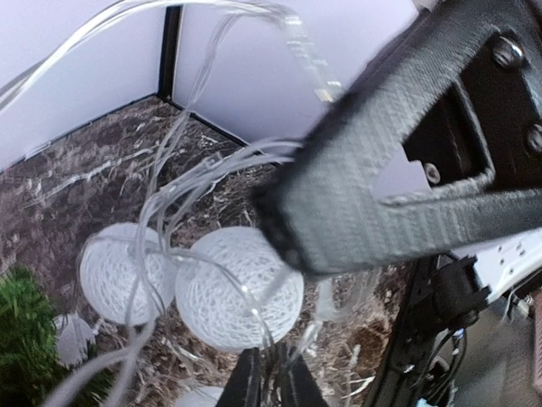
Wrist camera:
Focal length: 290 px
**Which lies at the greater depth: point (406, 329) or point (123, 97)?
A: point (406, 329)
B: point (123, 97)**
B

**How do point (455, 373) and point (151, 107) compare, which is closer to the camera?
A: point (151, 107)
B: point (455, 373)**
B

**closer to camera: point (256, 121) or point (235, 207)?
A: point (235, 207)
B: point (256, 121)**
A

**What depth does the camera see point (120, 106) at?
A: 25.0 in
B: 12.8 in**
A

